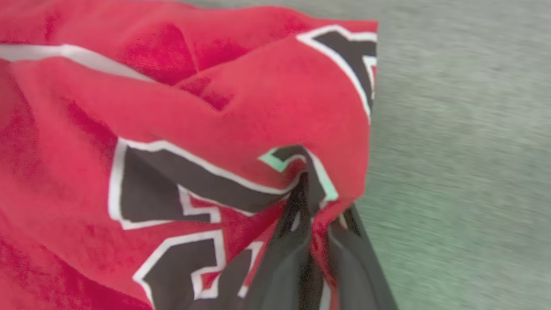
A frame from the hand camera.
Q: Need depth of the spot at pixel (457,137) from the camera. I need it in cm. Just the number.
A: 11.2
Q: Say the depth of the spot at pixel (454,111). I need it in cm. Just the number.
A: 11.2
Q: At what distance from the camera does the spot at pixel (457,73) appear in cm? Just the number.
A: 11.1
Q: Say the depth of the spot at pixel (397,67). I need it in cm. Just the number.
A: 11.5
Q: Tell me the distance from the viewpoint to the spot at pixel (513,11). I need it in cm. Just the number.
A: 10.7
